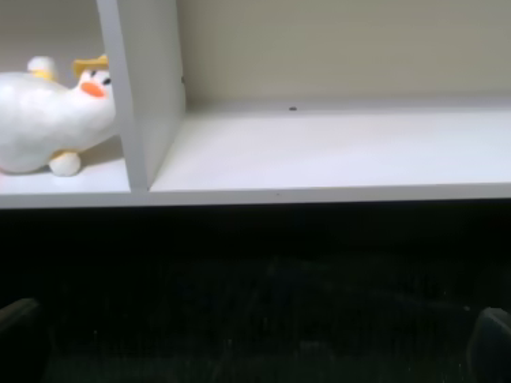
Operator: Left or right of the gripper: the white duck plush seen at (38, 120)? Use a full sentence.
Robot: From the hand's current position, the white duck plush seen at (38, 120) is to the left.
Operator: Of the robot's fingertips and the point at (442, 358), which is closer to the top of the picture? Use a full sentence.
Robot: The robot's fingertips are closer to the top edge than the point at (442, 358).
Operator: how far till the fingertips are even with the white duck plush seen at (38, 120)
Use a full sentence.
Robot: Looking down the gripper's axis, the fingertips are behind the white duck plush seen at (38, 120) by 0.23 meters.
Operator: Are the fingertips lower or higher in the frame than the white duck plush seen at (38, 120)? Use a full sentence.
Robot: The fingertips are lower in the frame.
